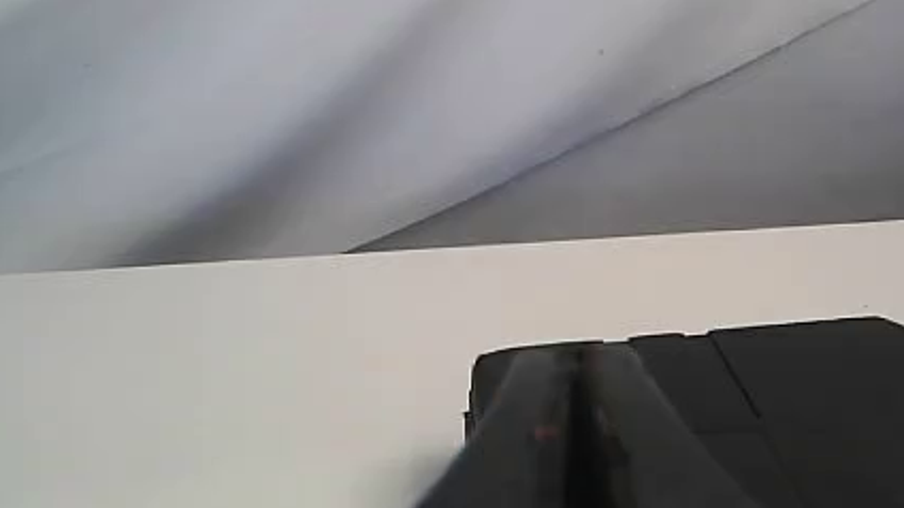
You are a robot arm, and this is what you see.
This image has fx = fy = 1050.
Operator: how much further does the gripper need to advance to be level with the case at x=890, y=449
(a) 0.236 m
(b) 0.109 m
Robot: (a)
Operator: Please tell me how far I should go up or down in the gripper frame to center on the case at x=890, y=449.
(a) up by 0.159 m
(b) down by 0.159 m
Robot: (b)
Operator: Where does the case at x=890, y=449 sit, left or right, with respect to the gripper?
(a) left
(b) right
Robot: (b)
